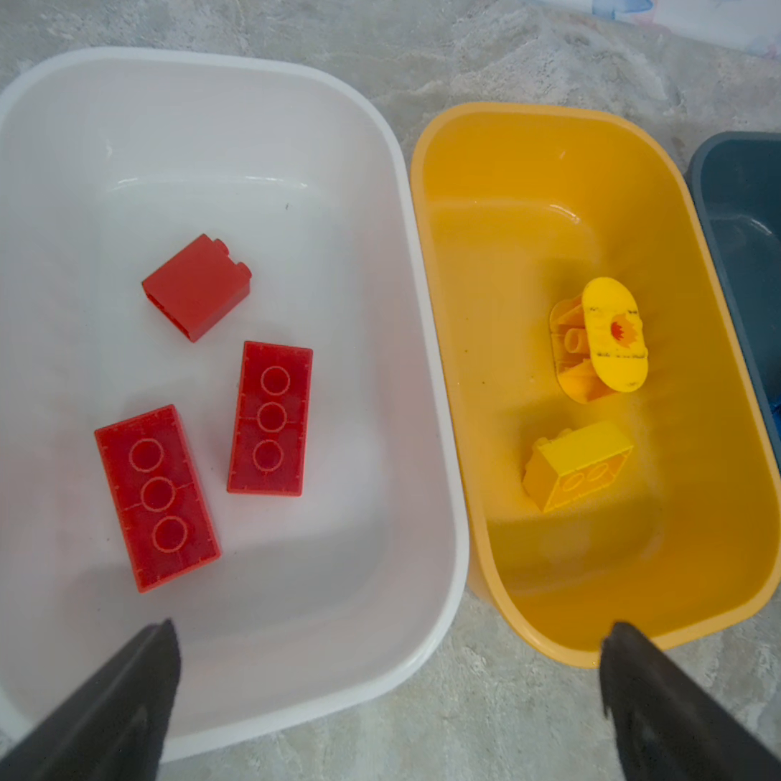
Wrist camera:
Placing a thin print of this photo face up on a lightbox and looking down, which side would the yellow tub at <770, 565> appear on: right or left?
right
Which side edge of the image, left or right, would the yellow tub at <770, 565> reach if pushed sideways along the longest route out?
left
